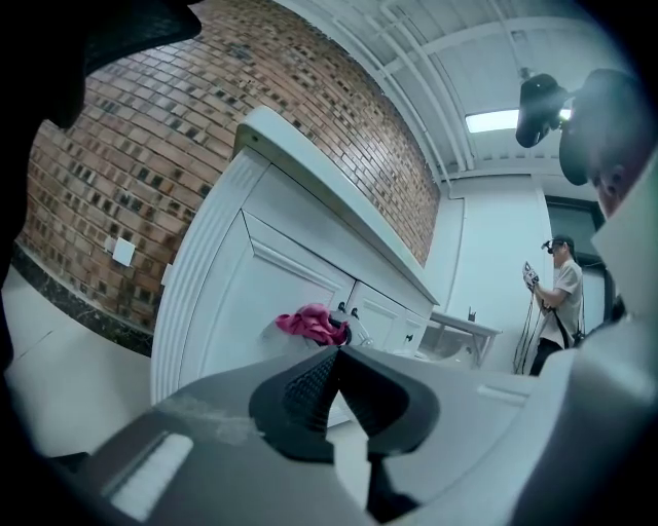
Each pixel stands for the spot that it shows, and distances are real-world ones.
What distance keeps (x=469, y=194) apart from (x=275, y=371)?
259.6cm

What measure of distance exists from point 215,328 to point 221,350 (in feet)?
0.144

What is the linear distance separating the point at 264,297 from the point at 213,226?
0.439 feet

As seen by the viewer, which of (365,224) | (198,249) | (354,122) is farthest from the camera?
(354,122)

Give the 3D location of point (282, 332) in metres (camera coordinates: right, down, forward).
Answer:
(-0.096, 0.124, 0.268)

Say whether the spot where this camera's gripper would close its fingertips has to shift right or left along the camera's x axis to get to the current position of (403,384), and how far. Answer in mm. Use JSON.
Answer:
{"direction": "right", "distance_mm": 23}

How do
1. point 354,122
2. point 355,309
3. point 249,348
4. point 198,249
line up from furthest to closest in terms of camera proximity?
point 354,122 > point 355,309 > point 249,348 > point 198,249

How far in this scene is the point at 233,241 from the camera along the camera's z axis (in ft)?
0.653

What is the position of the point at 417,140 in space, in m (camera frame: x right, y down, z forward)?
(0.988, -1.482, 1.397)

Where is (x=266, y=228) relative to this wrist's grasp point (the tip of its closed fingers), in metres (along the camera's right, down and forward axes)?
(-0.112, -0.111, 0.116)

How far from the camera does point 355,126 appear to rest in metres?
0.850

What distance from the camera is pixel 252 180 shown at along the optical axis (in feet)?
0.655

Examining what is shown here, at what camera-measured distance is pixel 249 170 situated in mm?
194

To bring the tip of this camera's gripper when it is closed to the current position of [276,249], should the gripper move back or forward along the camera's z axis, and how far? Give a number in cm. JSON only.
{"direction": "forward", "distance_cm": 13.0}

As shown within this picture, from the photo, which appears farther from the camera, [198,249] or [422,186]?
[422,186]

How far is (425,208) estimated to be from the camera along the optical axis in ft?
5.133

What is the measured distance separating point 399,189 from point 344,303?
126.9 centimetres

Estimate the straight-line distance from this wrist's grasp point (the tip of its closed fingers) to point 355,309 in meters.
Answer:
0.263

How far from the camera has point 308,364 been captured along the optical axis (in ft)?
0.254

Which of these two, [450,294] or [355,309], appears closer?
[355,309]

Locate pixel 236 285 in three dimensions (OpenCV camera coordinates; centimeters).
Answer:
(-14.5, 2.9, 21.0)

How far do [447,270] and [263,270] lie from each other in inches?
74.27

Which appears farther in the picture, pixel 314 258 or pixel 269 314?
pixel 314 258

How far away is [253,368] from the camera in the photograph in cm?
6.8

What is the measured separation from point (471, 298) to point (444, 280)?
34.1 centimetres

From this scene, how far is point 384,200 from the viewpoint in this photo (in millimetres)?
1102

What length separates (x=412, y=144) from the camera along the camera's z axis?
132.7cm
